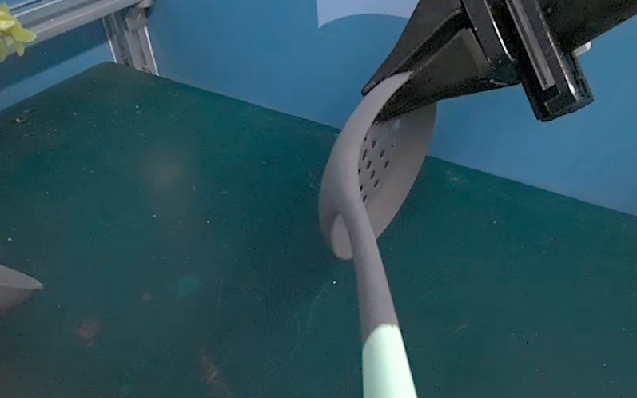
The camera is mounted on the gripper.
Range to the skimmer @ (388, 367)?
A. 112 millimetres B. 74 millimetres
A
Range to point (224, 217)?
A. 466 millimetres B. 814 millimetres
A
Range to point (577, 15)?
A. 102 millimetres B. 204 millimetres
B
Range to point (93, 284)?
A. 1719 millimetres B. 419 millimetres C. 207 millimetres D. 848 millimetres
B
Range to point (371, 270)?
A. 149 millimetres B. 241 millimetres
A
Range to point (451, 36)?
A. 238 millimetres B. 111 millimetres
A
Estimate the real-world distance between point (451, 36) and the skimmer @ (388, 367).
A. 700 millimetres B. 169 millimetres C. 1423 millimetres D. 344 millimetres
B
